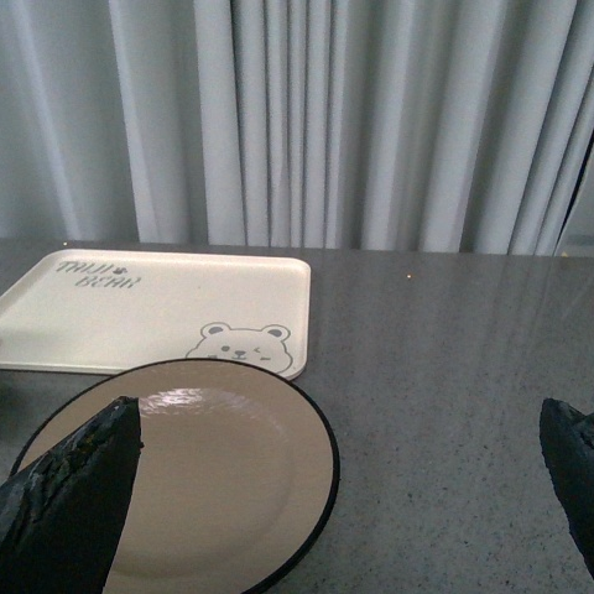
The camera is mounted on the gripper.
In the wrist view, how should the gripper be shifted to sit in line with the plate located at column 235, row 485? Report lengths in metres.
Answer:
0.048 m to the left, 0.225 m down
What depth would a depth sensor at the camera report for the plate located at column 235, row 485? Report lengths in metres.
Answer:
0.359 m
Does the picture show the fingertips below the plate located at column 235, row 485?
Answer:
no
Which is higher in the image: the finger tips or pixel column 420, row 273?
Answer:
pixel column 420, row 273
